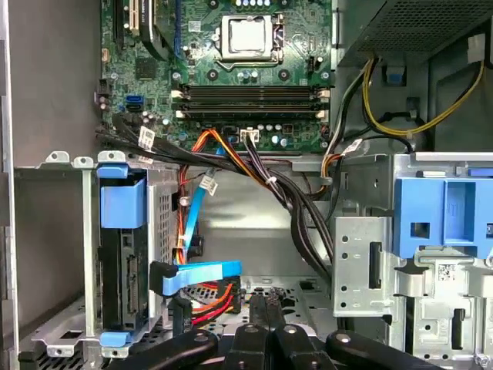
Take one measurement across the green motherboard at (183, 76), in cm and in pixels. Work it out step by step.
Real span ≈ 24.4 cm
Edges: (102, 76), (332, 76)
Span in the image = 332 - 102 = 230 px
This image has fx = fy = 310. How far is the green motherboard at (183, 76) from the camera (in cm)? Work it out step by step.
Depth = focal length · real span / span in the image = 310 · 24.4 / 230 = 32.9 cm
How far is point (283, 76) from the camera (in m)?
0.322
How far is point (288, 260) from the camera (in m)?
0.341
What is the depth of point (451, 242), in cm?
18.2
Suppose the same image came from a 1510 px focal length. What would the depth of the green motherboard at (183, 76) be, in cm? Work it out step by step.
Depth = focal length · real span / span in the image = 1510 · 24.4 / 230 = 160.2 cm
